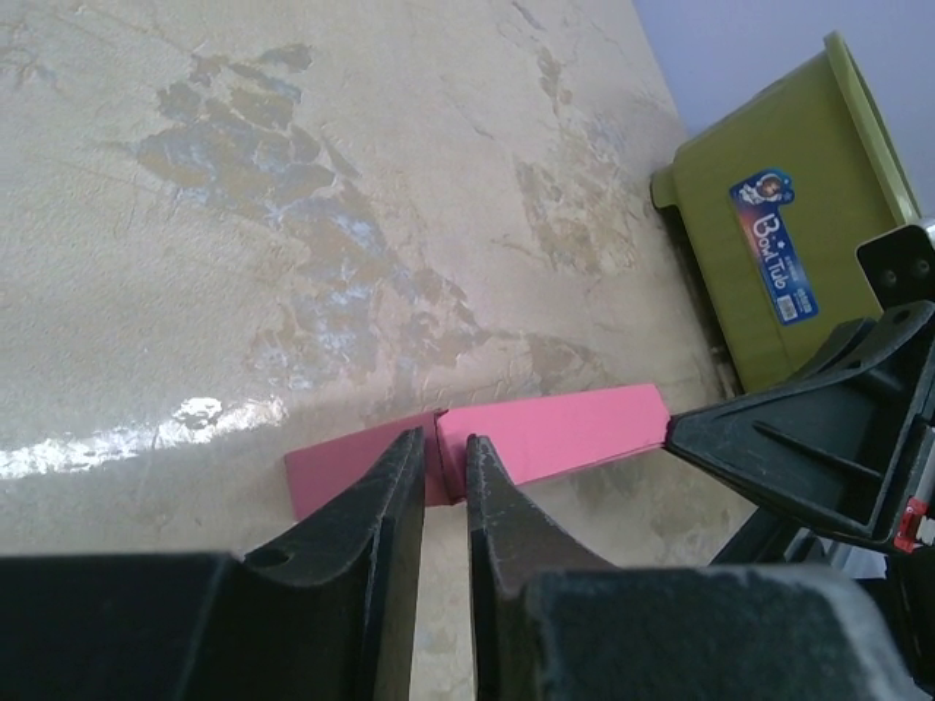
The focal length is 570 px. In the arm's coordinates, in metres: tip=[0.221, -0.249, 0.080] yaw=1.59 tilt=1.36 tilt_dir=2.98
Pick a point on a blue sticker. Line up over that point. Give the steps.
Blue sticker: pixel (757, 197)
Spot straight below the gripper: (445, 449)
Error right in the picture ≈ 0.308 m
Error up in the picture ≈ 0.264 m
Picture right, in the arm's axes = (cos(yaw), sin(yaw)) = (cos(1.59), sin(1.59)) = (-0.019, 1.000)
Picture up, in the arm's axes = (-sin(yaw), cos(yaw)) = (-1.000, -0.019)
Move = error right * picture right + error up * picture up = 0.308 * (-0.019, 1.000) + 0.264 * (-1.000, -0.019) = (-0.270, 0.303) m
New position = tip + move = (0.221, -0.249) + (-0.270, 0.303) = (-0.049, 0.054) m
Length of the move = sqrt((-0.270)^2 + 0.303^2) = 0.406 m
Lined up already (within 0.02 m)? 0.406 >= 0.02, so no
